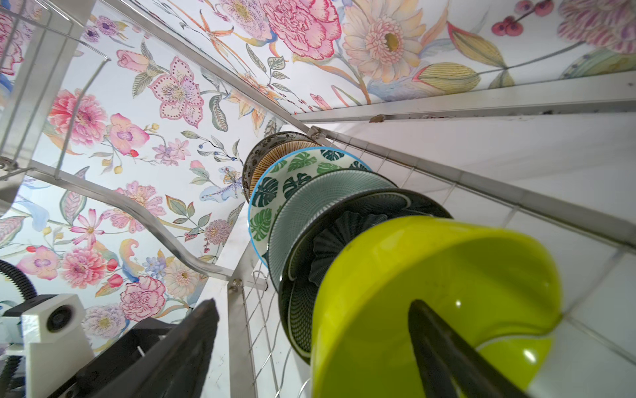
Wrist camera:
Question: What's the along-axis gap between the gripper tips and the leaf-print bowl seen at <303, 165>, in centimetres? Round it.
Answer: 13

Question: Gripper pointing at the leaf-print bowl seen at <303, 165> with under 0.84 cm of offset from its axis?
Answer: no

